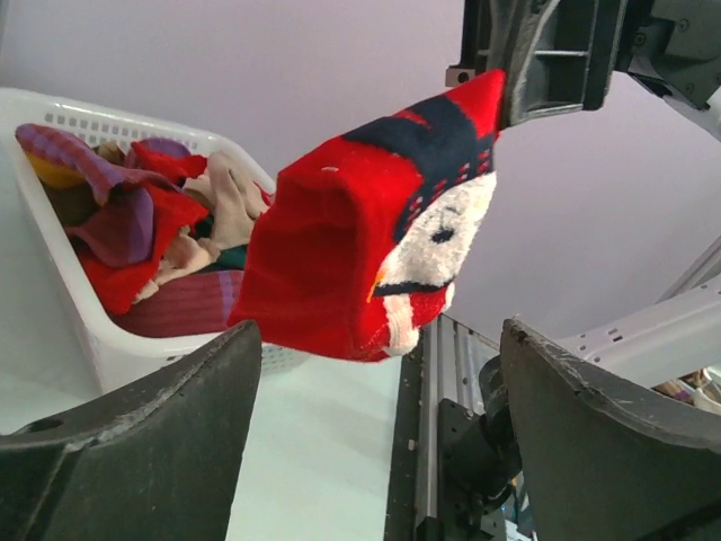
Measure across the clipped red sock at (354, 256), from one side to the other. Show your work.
True size ~ 8.6 cm
Edges: (316, 353), (416, 103)
Size in pixels = sqrt((416 - 316)**2 + (353 - 103)**2) = 269 px
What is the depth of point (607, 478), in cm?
7.9
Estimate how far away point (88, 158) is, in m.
0.354
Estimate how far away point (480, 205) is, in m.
0.163
